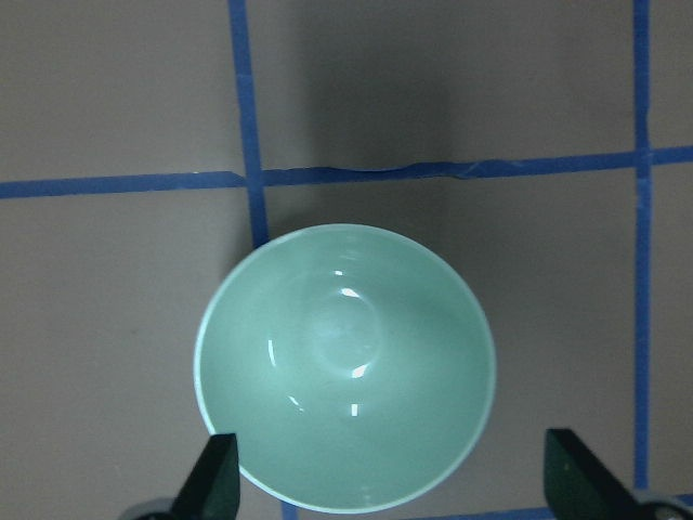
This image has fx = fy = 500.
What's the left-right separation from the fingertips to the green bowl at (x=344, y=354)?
left by 1.6 cm
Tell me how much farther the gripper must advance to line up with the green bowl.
14.5 cm
